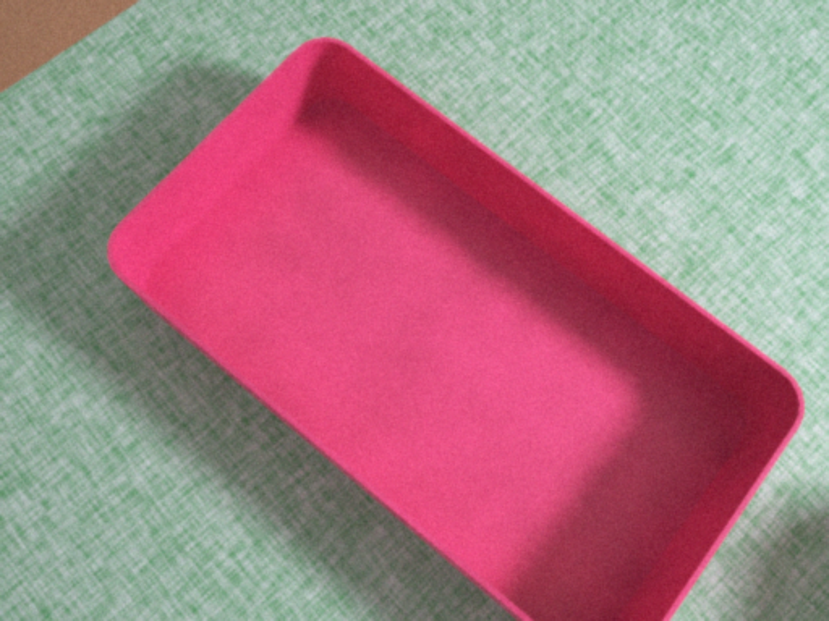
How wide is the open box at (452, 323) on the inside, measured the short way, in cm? 15.4
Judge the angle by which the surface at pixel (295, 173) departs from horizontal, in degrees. 0
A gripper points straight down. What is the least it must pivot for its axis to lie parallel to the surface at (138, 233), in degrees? 0
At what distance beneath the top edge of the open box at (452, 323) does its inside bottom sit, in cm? 5.3
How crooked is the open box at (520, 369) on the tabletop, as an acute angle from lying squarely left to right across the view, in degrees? 39
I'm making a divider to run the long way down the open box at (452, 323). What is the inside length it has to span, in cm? 28.8
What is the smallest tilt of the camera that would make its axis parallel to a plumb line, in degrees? 16
